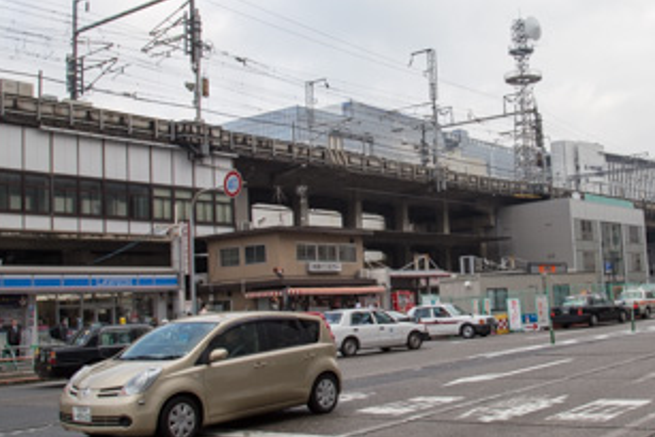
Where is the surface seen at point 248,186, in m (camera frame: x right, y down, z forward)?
(-5.46, -2.27, 57.89)

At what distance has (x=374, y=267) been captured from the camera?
56.5 m

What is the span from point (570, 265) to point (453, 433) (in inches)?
2573

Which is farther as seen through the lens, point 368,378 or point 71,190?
point 71,190

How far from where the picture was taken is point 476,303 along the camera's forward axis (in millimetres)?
40014

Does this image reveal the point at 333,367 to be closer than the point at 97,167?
Yes

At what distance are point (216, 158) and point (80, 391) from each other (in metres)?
41.4

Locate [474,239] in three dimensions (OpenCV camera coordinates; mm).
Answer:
(13203, 1927, 70016)

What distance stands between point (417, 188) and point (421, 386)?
53.3m

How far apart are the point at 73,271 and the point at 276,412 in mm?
24888

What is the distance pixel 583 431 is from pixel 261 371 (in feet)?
14.3

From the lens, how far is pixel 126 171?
4662 cm

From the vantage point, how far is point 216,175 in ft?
168

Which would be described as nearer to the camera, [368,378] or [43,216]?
[368,378]

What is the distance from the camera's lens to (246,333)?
11.1 m

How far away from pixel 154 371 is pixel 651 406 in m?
6.60

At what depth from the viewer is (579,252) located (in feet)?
239

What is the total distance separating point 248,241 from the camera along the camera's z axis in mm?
47330

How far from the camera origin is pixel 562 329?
120ft

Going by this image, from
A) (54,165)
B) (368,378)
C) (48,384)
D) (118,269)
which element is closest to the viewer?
(368,378)

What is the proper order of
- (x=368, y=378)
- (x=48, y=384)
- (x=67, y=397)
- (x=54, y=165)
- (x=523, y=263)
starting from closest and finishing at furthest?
(x=67, y=397) < (x=368, y=378) < (x=48, y=384) < (x=54, y=165) < (x=523, y=263)

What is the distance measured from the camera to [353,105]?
7779cm

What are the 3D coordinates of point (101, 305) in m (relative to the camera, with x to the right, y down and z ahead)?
(-9.89, 3.89, 37.15)
